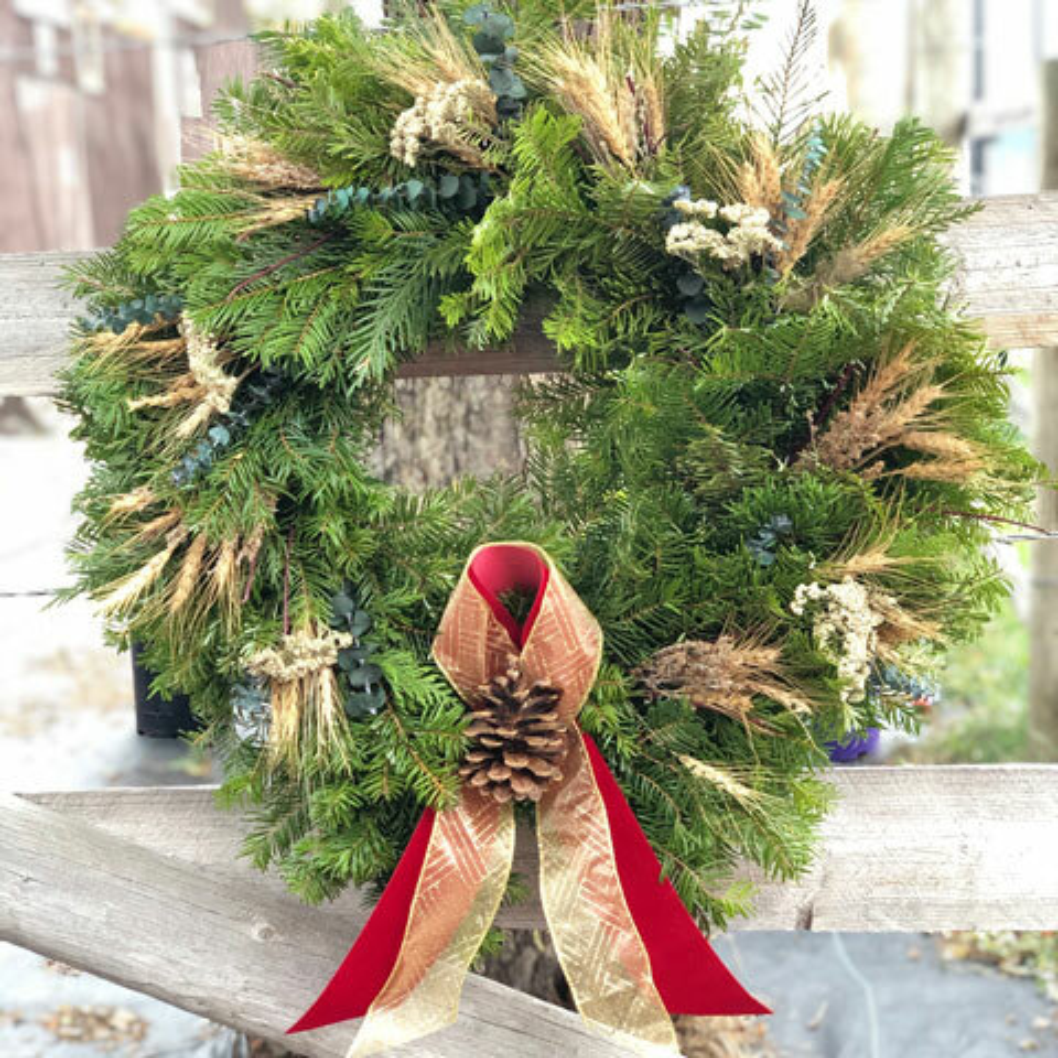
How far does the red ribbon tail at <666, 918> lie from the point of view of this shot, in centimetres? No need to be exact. 98 cm.
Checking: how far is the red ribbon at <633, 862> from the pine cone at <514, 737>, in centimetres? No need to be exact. 10 cm.
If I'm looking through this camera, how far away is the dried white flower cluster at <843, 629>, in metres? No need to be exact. 0.93 m.
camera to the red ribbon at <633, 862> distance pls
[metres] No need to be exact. 0.97 m.
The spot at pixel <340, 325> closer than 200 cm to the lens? Yes.
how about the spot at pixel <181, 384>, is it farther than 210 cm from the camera No.
